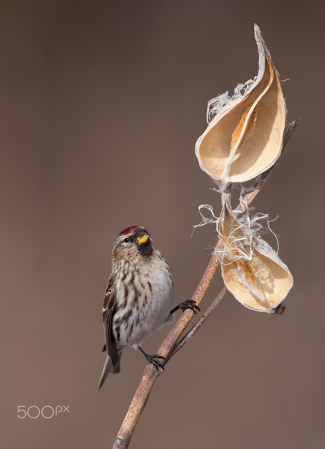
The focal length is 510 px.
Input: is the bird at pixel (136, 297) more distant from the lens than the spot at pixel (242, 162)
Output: Yes.
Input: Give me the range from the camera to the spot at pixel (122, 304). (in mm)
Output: 381 mm.
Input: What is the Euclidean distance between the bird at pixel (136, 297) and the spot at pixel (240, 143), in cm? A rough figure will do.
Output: 16 cm.
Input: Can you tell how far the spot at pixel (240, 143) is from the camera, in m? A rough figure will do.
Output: 0.26 m.
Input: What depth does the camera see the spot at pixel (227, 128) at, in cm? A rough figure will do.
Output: 26 cm.
